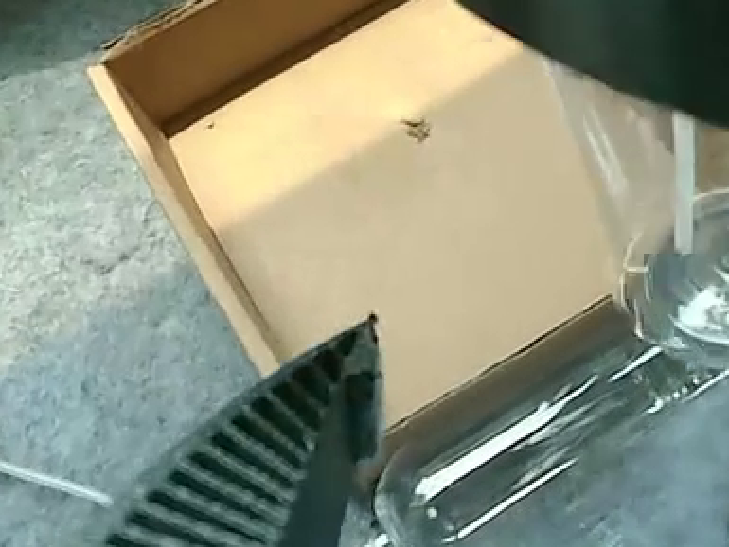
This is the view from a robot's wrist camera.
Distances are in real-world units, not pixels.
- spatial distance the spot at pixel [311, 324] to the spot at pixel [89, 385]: 2.8 in
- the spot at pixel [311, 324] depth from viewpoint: 10.6 in
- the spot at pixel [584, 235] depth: 10.5 in
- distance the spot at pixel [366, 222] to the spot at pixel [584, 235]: 2.8 in
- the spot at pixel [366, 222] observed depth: 11.0 in
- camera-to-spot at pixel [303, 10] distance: 11.9 in
